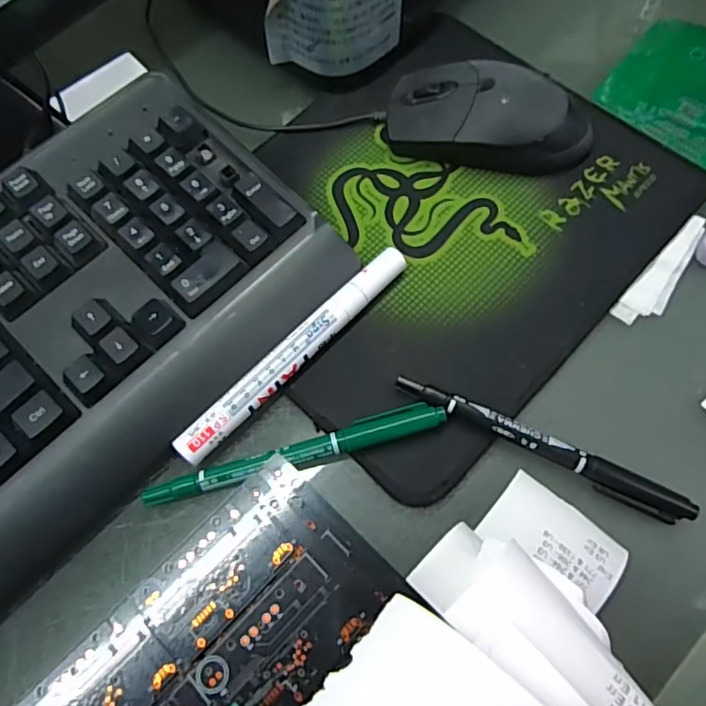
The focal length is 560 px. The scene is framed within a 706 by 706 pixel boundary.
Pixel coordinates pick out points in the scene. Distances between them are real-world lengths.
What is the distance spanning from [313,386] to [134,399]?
82 millimetres

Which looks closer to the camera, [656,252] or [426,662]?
[426,662]

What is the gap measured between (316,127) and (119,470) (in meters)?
0.22

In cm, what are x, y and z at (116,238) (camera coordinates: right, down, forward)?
(-11.4, -5.5, 27.0)

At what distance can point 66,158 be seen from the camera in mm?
287

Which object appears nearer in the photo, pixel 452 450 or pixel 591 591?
pixel 591 591

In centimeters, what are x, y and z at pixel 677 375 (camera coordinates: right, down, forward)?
(15.8, 1.1, 27.5)

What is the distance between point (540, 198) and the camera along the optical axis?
1.020 feet

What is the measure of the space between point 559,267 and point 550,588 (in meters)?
0.19

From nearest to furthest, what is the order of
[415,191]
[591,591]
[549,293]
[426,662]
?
[426,662], [591,591], [549,293], [415,191]

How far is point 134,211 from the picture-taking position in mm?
274

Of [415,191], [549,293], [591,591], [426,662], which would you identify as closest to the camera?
[426,662]

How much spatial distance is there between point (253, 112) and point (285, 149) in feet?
0.12

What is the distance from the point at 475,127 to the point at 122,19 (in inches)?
9.87

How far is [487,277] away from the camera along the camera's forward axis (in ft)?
0.96

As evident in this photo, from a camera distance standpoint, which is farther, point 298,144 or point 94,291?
point 298,144

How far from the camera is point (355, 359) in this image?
27.7 centimetres

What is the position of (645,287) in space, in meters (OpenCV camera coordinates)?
(0.150, -0.034, 0.288)

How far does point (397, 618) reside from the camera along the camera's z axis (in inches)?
5.11

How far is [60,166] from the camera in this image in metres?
0.28

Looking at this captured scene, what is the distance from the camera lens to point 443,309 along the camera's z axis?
0.29 metres

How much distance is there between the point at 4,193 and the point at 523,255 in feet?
0.86

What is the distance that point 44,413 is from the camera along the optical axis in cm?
24.2
